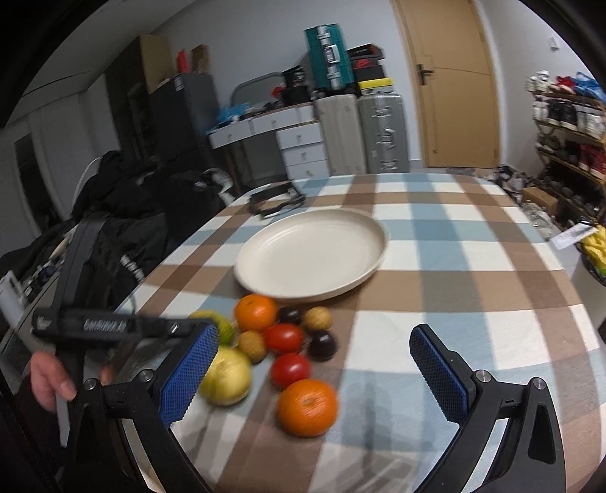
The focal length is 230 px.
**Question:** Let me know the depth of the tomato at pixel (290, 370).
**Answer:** Around 6.2 inches

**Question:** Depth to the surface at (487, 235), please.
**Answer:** Around 10.7 inches

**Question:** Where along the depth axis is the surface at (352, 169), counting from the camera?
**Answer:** Around 67.9 inches

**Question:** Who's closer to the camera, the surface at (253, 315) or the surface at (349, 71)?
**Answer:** The surface at (253, 315)

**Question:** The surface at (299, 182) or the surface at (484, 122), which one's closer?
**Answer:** The surface at (299, 182)

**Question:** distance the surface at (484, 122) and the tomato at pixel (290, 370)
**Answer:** Around 104.7 inches

